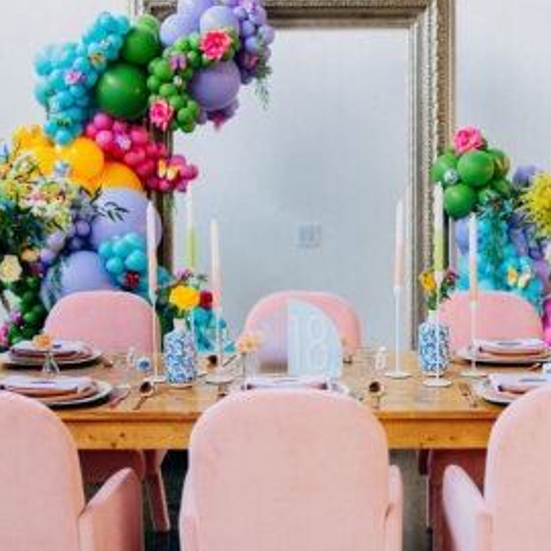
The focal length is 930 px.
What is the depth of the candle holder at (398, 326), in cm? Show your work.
Edges: (402, 286), (394, 379)
Real size ≈ 23.8 cm
Size in pixels = sqrt((402 - 394)^2 + (379 - 286)^2) = 93 px
Depth = focal length * real size / size in pixels = 930 * 23.8 / 93 = 238.0 cm
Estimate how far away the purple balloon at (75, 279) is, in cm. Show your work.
Edges: (41, 294), (109, 274)
Real size ≈ 29.7 cm
Size in pixels = sqrt((109 - 41)^2 + (294 - 274)^2) = 71 px
Depth = focal length * real size / size in pixels = 930 * 29.7 / 71 = 389.0 cm
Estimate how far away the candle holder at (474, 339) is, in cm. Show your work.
Edges: (470, 290), (472, 376)
Real size ≈ 22.4 cm
Size in pixels = sqrt((472 - 470)^2 + (376 - 290)^2) = 86 px
Depth = focal length * real size / size in pixels = 930 * 22.4 / 86 = 242.2 cm
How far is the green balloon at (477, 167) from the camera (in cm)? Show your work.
Edges: (476, 150), (476, 188)
Real size ≈ 17.7 cm
Size in pixels = 188 - 150 = 38 px
Depth = focal length * real size / size in pixels = 930 * 17.7 / 38 = 433.2 cm
